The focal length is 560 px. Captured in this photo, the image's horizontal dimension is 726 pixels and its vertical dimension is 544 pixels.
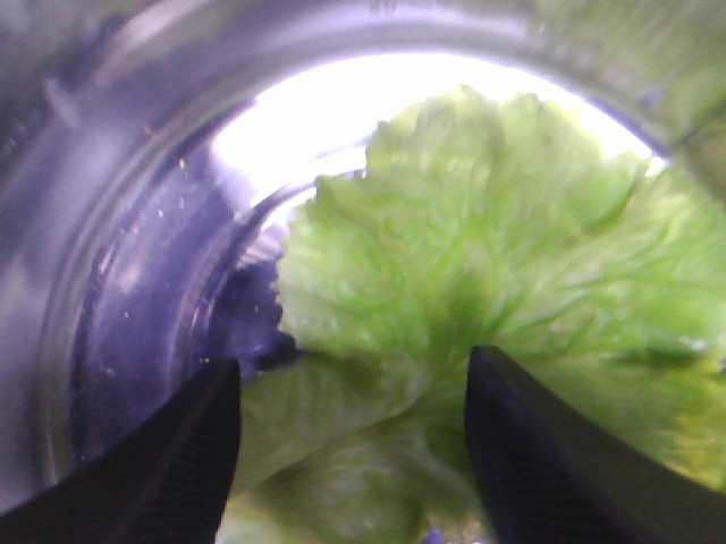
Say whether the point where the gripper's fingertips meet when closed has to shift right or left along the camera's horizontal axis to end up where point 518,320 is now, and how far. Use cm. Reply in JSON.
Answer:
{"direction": "right", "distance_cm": 4.2}

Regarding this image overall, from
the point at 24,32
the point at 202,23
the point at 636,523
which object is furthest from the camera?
the point at 202,23

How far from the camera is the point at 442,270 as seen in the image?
13.3 centimetres

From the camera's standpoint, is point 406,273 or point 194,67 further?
point 194,67

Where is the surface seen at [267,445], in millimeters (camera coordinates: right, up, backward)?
(-20, -47, -135)

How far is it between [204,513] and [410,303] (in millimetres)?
62

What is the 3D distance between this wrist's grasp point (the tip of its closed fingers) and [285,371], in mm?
27

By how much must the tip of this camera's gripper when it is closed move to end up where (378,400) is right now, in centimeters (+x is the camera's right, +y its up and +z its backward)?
(0.6, -0.6, -1.4)

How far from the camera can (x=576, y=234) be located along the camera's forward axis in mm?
136

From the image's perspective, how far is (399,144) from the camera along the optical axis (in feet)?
0.446

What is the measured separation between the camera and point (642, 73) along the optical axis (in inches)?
5.70

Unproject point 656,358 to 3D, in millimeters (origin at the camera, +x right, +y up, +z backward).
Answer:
(73, -26, -136)

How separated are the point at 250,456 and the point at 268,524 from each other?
0.018 m

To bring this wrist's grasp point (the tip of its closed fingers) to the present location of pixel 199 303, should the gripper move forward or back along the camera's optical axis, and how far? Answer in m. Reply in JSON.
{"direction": "forward", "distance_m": 0.036}

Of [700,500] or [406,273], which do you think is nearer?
[700,500]

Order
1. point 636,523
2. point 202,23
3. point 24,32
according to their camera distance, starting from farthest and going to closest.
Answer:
point 202,23, point 24,32, point 636,523

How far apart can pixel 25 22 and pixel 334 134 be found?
77 mm

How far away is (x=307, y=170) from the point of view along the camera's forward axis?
0.162 metres

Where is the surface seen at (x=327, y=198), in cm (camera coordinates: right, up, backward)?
(-0.5, 1.2, -13.2)

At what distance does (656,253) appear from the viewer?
0.133 meters

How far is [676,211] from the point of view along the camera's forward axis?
133 mm

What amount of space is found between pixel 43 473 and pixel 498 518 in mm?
112

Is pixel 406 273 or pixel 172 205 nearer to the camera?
pixel 406 273

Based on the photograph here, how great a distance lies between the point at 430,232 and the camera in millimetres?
133

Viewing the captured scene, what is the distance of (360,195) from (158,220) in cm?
6.0

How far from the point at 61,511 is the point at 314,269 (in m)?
0.074

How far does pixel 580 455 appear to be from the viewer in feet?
0.256
